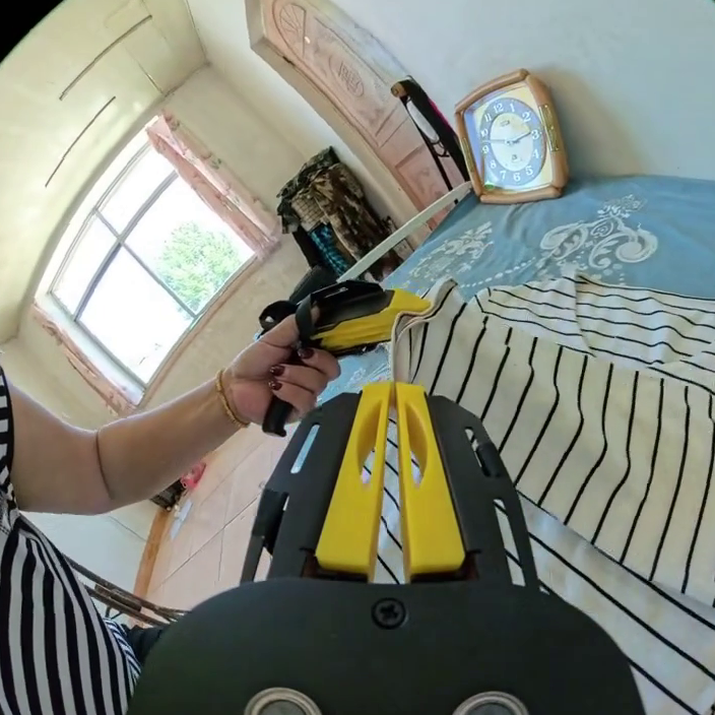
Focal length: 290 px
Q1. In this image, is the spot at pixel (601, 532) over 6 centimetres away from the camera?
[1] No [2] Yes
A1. 2

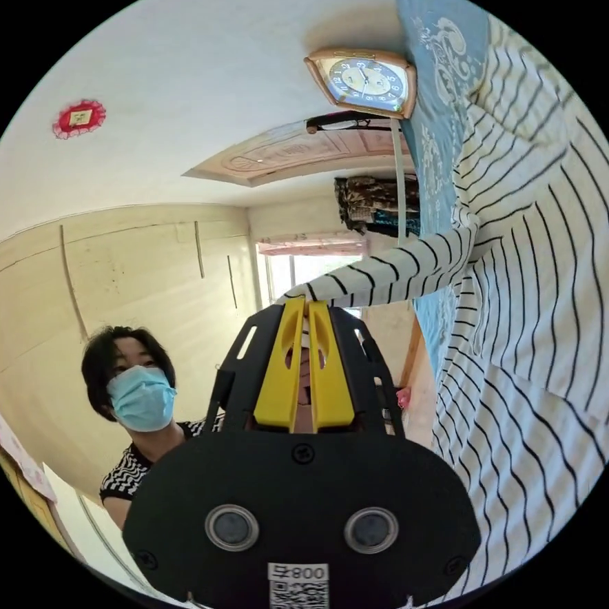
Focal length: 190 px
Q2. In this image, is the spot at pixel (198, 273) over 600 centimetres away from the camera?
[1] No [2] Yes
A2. 1

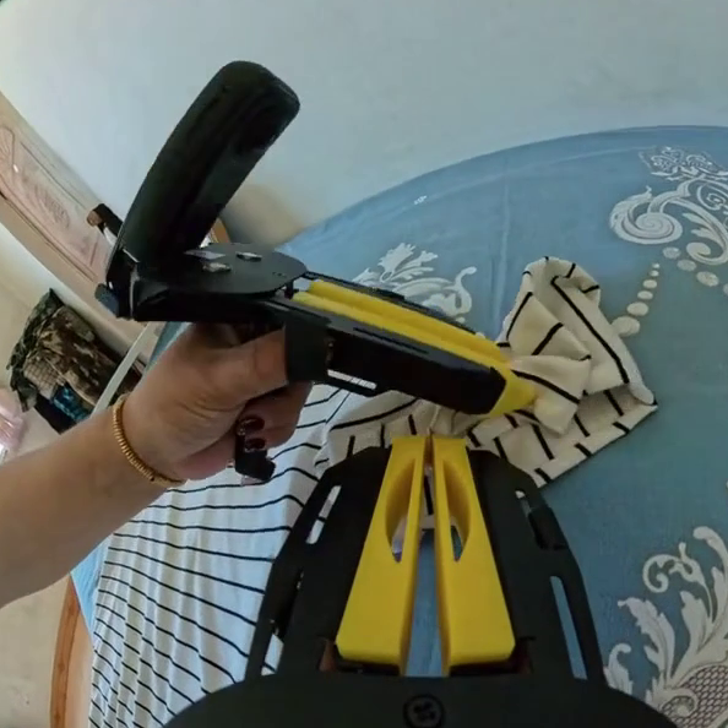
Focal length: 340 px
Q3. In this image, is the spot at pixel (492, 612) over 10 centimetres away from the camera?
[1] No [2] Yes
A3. 1

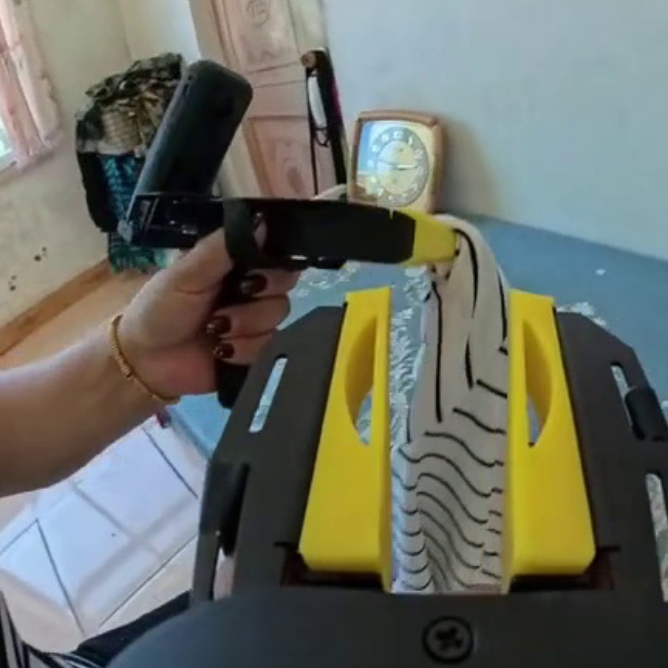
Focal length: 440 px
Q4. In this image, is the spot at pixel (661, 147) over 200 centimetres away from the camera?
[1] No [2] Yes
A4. 1

